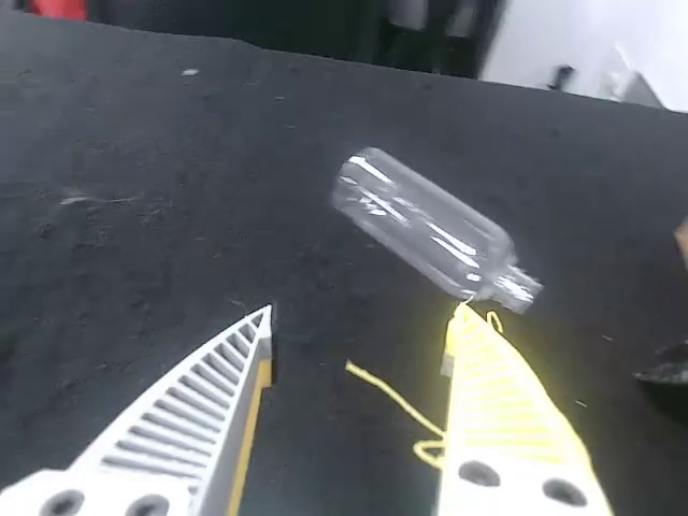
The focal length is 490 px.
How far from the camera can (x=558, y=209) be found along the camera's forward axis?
1.027 feet

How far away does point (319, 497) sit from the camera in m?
0.184

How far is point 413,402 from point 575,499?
14.2cm

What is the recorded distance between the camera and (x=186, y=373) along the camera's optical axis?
0.105 metres

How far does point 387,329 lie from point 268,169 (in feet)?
0.426

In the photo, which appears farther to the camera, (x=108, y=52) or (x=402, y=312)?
(x=108, y=52)

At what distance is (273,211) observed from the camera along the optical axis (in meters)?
0.280

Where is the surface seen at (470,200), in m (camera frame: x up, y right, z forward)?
(0.033, 0.088, 0.309)

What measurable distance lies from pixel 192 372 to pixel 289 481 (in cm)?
10.2

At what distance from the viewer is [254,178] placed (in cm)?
29.7

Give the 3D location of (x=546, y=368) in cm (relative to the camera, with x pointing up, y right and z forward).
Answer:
(-5.4, 10.2, 23.1)

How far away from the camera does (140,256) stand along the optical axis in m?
0.247

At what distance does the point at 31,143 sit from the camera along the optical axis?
294mm

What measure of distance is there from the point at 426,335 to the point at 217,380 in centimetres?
15.0

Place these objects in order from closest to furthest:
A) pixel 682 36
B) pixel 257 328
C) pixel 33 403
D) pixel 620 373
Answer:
pixel 257 328 < pixel 33 403 < pixel 620 373 < pixel 682 36

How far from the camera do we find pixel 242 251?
25.8cm
